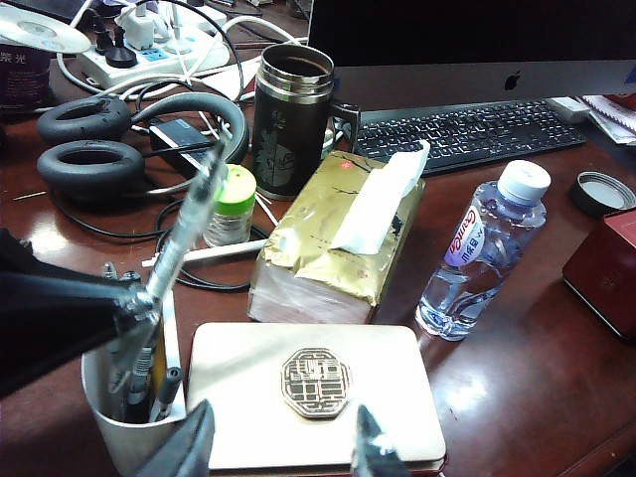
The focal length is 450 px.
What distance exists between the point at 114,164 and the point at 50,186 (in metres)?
0.066

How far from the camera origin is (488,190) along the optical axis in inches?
13.92

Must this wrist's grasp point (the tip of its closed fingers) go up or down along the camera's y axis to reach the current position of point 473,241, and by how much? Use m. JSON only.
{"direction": "up", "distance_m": 0.033}

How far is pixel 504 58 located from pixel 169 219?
1.615 ft

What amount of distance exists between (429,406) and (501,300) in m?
0.240

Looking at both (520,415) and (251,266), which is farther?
(251,266)

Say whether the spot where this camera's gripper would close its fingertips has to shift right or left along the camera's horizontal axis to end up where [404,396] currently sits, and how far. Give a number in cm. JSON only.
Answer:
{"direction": "right", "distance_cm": 6.0}

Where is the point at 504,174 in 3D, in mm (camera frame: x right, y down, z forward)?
(135, -47, 339)

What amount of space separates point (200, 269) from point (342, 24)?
30.3 centimetres

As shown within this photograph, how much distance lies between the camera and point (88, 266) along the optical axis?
1.405 feet

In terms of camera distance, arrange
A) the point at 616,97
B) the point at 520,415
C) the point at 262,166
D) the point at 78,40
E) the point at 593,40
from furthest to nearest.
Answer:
the point at 616,97 > the point at 593,40 > the point at 78,40 > the point at 262,166 > the point at 520,415

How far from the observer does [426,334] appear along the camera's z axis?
0.439 m

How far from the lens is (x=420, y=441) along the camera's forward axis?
0.269m

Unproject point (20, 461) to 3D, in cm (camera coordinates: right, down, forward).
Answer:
(-20.6, 15.3, 30.5)

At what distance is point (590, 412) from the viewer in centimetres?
40.8

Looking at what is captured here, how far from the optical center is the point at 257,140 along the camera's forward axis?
19.80 inches

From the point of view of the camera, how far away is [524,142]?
72.7 centimetres

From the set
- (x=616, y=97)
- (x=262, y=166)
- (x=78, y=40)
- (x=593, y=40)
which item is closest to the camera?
(x=262, y=166)

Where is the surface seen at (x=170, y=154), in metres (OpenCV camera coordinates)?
(-0.182, -0.098, 0.538)

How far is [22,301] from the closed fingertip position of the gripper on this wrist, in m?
0.153

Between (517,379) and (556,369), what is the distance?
46 millimetres

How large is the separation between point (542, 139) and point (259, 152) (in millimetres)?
496

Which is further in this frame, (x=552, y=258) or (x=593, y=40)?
(x=593, y=40)

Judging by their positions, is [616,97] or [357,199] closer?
[357,199]

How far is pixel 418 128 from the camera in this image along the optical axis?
0.679m

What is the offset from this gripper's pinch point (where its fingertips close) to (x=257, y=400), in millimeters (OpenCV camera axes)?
(-30, 60, 173)

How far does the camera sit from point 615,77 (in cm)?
76.0
